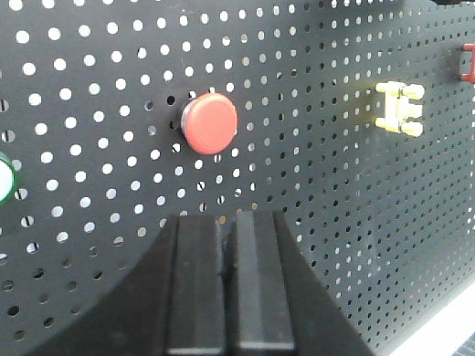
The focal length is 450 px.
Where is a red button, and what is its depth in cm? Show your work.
Pixel: (209, 117)
Edge pixels: (209, 93), (209, 153)
Size in the image = 153 − 93 = 60 px
Physical size ≈ 3.7 cm
Depth = focal length × physical size / size in the image = 450 × 3.7 / 60 = 27.8 cm
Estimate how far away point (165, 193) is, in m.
0.296
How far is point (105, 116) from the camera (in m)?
0.264
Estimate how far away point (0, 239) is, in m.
0.241
